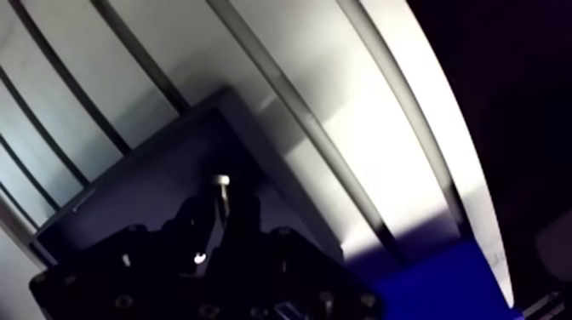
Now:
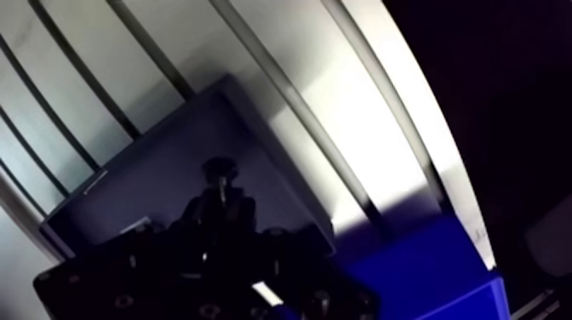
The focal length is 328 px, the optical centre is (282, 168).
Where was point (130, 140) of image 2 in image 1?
[120, 156]
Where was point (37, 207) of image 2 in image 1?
[29, 220]
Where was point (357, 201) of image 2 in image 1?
[371, 225]
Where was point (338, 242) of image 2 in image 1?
[347, 264]
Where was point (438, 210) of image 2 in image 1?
[457, 234]
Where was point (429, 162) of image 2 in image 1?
[450, 182]
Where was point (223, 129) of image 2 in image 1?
[222, 147]
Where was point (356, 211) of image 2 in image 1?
[368, 236]
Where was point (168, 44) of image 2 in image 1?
[158, 50]
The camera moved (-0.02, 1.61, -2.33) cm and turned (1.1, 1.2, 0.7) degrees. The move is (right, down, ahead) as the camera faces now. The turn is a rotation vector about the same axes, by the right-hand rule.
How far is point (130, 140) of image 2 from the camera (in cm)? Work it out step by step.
Same point in image 1: (120, 156)
Lens distortion: too large to triangulate
Estimated depth ≈ 20.8 cm
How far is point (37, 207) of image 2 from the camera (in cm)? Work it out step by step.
Same point in image 1: (29, 220)
Lens distortion: too large to triangulate
Estimated depth ≈ 24.7 cm
